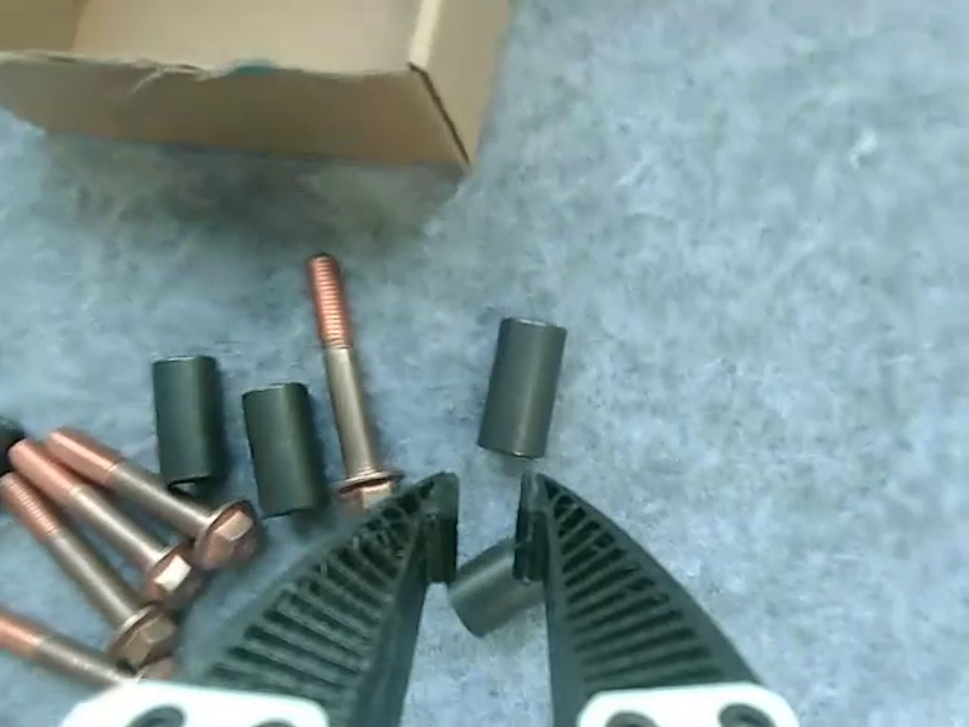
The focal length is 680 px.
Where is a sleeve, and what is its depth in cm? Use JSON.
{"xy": [492, 588], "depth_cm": 16.3}
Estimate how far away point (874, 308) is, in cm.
17.1
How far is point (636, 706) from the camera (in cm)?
7.3
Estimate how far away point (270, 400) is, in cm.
18.0
